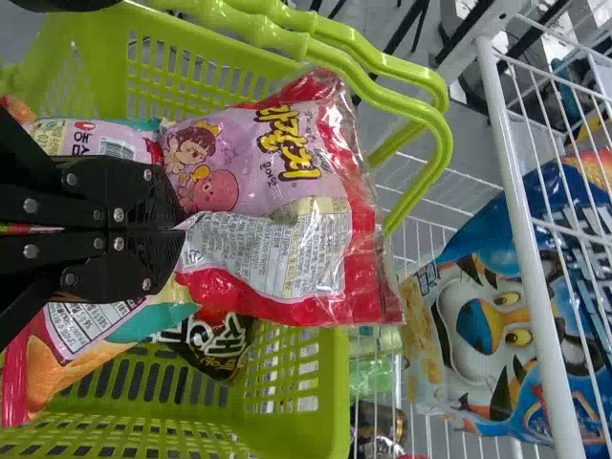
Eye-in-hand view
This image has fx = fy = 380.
1. How far away from the viewer does the spot at 121,166 sit? Answer in centimetres.
About 13.0 centimetres
2. Please identify which of the blue cereal bag near 478,320 and the spot at 430,62 is nearest the camera.
The blue cereal bag near 478,320
3. Let me know the depth of the spot at 505,276. Answer in centimetres.
About 37.7 centimetres
4. How far from the camera would you say the spot at 547,247 is? Answer in centimetres.
About 35.4 centimetres
5. Give the depth of the spot at 135,276 relative to the camera. Answer in centimetres.
About 14.0 centimetres
6. How far do you reckon the spot at 135,276 is from the blue cereal bag near 478,320? Answer in centimetres.
About 34.7 centimetres
7. What distance is the spot at 563,395 from the camera at? Answer in centimetres.
About 18.3 centimetres
8. How far is the spot at 538,413 from where the picture was taken? Answer in centimetres.
About 32.6 centimetres
